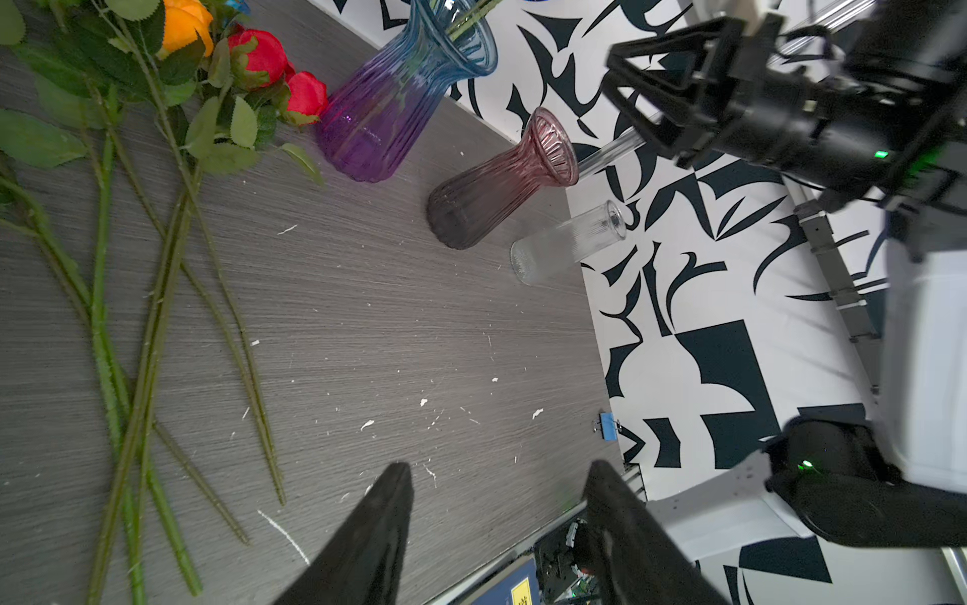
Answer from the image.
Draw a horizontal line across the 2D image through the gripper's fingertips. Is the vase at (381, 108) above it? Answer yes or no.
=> yes
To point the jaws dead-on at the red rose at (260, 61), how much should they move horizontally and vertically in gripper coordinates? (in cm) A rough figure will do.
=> left by 24 cm / up by 13 cm
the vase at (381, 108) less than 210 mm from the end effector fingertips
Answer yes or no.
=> no
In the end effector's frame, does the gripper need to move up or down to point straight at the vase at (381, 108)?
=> up
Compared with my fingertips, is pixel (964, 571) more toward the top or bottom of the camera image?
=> bottom
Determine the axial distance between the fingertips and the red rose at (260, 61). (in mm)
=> approx. 339 mm
